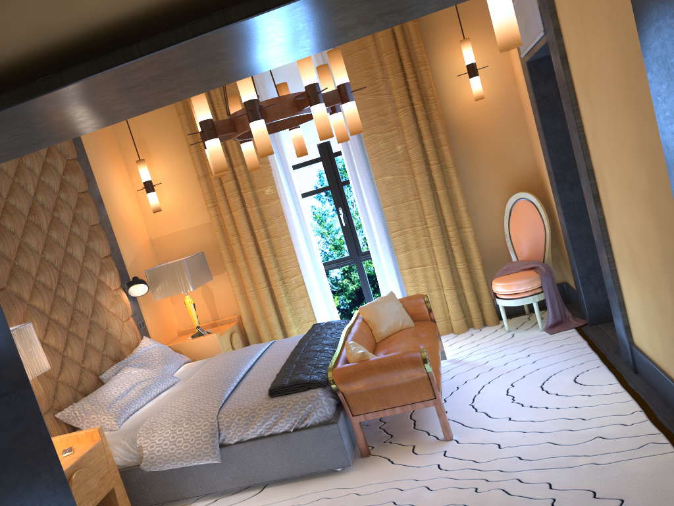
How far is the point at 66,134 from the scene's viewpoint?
202 centimetres

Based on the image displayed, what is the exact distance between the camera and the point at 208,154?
3845 mm

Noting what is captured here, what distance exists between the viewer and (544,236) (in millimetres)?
5165

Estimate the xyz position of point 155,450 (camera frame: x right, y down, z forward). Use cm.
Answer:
(-113, 114, 361)

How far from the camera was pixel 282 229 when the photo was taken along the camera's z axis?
18.7ft

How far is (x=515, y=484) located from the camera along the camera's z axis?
2907mm

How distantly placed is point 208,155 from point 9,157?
1790 mm

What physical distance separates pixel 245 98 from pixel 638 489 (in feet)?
9.03

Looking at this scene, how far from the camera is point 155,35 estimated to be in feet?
5.16

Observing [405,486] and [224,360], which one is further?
[224,360]

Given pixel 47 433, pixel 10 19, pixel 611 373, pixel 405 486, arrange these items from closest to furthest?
pixel 10 19, pixel 47 433, pixel 405 486, pixel 611 373

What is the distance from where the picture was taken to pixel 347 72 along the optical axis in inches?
210

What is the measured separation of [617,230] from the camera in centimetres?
337

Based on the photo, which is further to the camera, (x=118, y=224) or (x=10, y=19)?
(x=118, y=224)

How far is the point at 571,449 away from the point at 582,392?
0.68m

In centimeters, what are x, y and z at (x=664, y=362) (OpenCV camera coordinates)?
(178, 53, 316)

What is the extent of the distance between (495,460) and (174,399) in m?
2.18

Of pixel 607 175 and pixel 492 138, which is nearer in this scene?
pixel 607 175

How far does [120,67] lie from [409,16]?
89cm

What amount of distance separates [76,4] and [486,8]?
4.71 meters

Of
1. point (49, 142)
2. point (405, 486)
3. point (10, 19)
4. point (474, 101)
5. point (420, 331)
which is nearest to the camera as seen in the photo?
point (10, 19)

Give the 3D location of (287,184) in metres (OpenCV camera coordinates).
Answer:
(-0.48, -0.78, 5.68)

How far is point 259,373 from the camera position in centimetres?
416
